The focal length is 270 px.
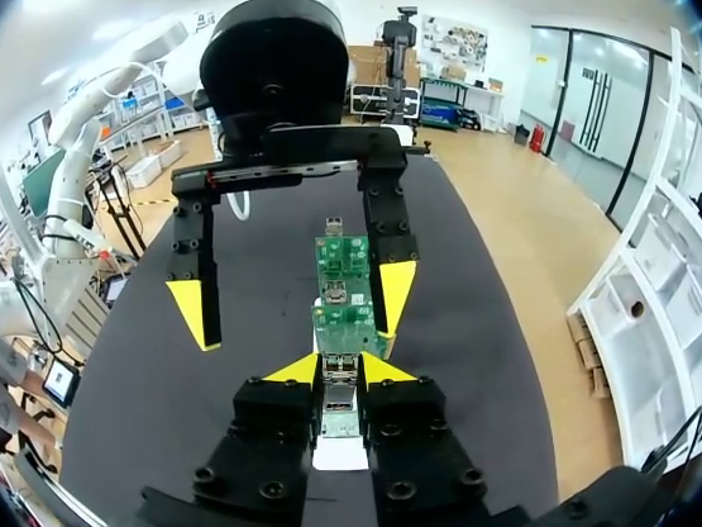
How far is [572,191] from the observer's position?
2.283 meters

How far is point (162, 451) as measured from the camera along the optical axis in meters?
0.196

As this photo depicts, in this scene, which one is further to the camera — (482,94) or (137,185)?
(482,94)

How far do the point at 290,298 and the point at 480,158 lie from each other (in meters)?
2.971

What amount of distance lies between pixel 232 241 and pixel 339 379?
417 millimetres

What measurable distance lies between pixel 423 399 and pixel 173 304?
16.26 inches

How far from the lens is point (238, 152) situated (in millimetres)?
134

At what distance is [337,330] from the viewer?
0.210 m

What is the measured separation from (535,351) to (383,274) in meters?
1.366

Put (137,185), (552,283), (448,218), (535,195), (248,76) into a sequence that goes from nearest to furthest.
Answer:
(248,76) → (448,218) → (552,283) → (535,195) → (137,185)

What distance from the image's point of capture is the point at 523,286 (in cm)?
134.1

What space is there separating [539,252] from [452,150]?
1.706 m

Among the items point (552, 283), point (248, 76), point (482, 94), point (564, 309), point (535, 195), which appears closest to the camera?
point (248, 76)

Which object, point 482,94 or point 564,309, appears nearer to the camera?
point 564,309

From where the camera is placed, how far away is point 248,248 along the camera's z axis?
44.5cm

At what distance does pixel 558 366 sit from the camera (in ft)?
3.191

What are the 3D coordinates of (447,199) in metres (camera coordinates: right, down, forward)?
(0.215, -0.143, 0.562)

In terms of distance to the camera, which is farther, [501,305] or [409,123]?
[409,123]

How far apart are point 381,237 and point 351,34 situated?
3.945 meters

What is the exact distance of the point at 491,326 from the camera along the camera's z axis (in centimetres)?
33.4

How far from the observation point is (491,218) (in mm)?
1796

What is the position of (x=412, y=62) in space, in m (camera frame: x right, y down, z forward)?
(0.760, -2.448, 2.531)

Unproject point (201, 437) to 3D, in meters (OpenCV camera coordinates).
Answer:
(-0.169, 0.199, 0.221)
